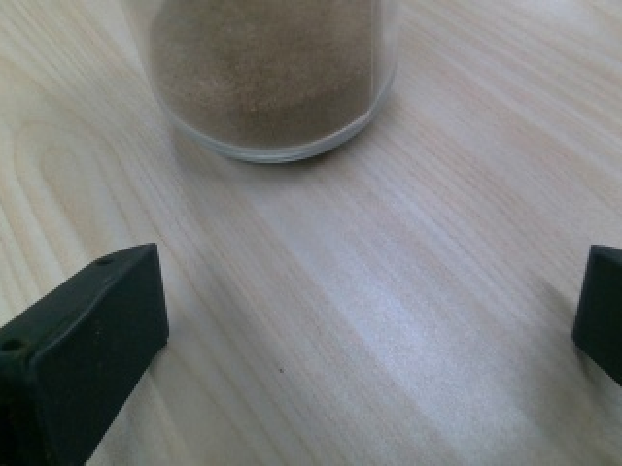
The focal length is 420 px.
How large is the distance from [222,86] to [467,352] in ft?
0.30

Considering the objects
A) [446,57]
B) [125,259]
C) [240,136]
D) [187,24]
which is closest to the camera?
[125,259]

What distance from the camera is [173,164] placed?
0.432ft

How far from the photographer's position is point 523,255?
0.371 ft

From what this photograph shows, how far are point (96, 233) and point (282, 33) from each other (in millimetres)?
75

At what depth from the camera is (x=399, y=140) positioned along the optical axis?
5.23 inches

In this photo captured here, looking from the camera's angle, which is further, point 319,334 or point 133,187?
point 133,187

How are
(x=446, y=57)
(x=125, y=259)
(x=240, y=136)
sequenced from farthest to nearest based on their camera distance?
(x=446, y=57) > (x=240, y=136) > (x=125, y=259)

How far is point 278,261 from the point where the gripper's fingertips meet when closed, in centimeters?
2.3

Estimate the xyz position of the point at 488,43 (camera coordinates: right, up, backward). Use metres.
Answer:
(0.066, 0.070, -0.152)

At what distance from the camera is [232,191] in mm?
126

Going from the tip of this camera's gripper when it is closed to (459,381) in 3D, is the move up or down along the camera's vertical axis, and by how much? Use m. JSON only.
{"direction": "down", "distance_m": 0.029}

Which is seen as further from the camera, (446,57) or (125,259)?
(446,57)

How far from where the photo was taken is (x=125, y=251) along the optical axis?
8.1 centimetres

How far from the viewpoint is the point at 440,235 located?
4.60 inches

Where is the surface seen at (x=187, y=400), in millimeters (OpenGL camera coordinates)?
(-28, -39, -99)

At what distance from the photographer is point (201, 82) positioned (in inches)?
4.31

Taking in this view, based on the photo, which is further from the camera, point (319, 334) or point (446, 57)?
point (446, 57)

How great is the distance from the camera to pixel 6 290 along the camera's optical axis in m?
0.11

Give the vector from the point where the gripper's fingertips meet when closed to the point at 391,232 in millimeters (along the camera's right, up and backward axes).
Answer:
(8, 7, -6)

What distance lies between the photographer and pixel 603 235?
115mm

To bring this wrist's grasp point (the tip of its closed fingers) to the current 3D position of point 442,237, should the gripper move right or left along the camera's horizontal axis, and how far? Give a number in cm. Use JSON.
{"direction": "right", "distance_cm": 2.2}

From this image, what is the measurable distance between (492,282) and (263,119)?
7.5cm

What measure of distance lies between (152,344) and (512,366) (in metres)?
0.08

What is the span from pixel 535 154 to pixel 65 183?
0.14 meters

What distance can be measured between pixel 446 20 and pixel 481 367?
129 mm

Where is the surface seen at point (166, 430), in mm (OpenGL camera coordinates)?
(-33, -45, -97)
